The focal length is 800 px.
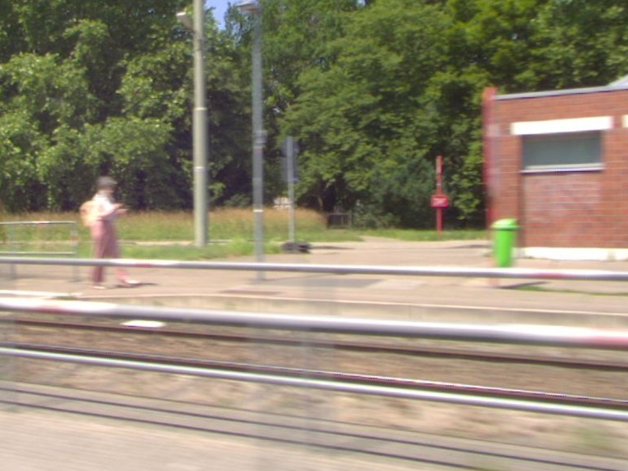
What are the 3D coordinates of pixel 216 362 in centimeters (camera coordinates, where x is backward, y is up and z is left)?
(-705, -108, 87)

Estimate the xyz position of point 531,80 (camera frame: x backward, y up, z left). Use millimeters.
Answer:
(-40250, 6936, -9718)

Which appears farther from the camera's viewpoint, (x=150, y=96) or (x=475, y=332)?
(x=150, y=96)

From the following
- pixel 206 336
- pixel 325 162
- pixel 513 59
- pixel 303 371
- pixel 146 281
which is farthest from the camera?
pixel 325 162

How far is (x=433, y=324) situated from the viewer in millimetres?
10172

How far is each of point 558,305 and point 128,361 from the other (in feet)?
18.1

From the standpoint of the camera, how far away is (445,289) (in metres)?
12.3

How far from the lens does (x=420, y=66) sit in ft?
148

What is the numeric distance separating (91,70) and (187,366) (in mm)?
40165

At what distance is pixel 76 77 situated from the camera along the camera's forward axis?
41.9m

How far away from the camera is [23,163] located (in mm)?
39097

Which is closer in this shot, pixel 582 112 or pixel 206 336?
pixel 206 336

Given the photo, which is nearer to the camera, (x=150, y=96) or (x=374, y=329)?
(x=374, y=329)

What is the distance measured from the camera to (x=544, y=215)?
18.0 metres

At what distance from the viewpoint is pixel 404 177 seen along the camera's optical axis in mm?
41164

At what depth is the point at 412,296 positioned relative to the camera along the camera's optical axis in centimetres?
1143

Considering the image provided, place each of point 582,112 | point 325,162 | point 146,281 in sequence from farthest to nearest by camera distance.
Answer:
1. point 325,162
2. point 582,112
3. point 146,281

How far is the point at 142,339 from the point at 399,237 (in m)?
27.3

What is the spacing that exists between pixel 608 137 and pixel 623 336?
342 inches

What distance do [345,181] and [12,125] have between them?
1844cm

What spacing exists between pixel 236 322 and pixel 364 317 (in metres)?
1.61

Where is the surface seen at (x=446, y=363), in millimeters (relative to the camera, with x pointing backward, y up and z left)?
(-7945, -1155, -1177)

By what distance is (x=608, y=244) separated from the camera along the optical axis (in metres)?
17.5
